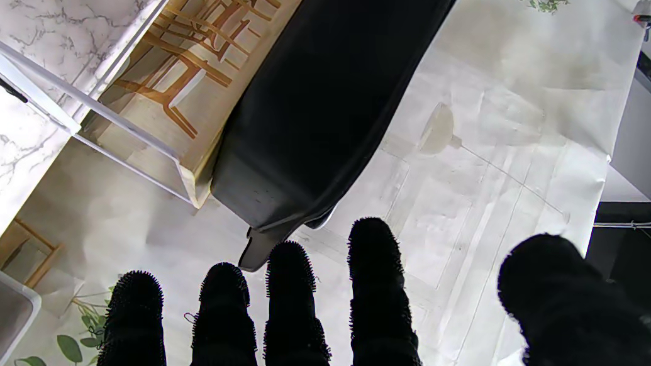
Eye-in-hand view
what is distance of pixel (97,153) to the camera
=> 666 mm
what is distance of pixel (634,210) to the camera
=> 2105 mm
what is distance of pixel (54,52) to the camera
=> 307 mm
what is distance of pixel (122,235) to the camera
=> 643 mm
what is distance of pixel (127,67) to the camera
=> 745 mm
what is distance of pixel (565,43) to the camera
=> 1013 mm
